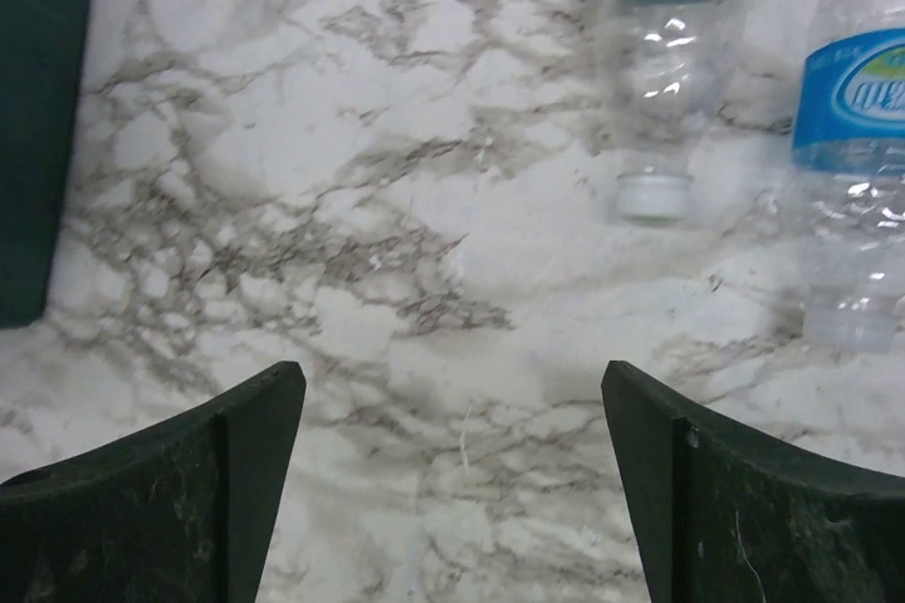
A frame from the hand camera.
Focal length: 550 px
- Determine if the blue label sits right or left of the white cap near x=652, y=194 in the picture.
- Right
- gripper goes 0.06 m forward, fingertips short of the blue label?
- Yes
